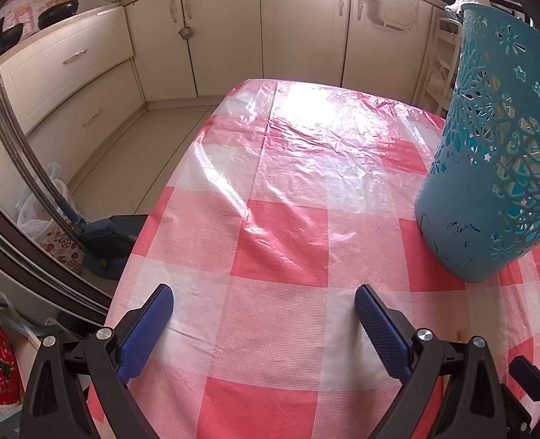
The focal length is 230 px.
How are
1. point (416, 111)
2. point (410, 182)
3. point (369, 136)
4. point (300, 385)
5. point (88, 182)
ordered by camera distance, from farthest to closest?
point (88, 182) > point (416, 111) > point (369, 136) > point (410, 182) > point (300, 385)

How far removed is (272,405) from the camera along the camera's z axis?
8.0 centimetres

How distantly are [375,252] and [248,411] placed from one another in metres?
0.12

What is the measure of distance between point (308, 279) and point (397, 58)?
3.529 feet

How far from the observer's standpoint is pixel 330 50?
2.463 ft

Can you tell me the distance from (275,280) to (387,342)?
2.65 inches

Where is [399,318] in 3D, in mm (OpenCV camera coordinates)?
(54, 41, 77)

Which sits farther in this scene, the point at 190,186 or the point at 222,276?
the point at 190,186

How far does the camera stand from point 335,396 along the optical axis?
82 millimetres

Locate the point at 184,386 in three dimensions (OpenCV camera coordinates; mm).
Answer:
(-41, 82, 82)

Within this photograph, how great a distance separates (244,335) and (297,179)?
11.3 centimetres

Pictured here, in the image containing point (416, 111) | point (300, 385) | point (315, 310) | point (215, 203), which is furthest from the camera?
point (416, 111)

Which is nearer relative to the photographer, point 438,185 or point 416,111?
point 438,185

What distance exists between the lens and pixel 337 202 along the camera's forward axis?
0.15 meters

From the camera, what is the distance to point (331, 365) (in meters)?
0.09

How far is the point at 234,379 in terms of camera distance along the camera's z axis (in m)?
0.09

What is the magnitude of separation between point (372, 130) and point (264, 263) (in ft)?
0.62

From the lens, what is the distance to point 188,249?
12.9 centimetres

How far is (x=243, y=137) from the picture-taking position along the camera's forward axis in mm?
195

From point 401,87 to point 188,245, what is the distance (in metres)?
1.13

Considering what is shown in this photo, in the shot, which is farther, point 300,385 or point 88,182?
point 88,182

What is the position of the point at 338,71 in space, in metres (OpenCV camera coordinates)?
(0.311, -0.665, 0.823)

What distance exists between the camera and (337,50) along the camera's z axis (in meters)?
0.74
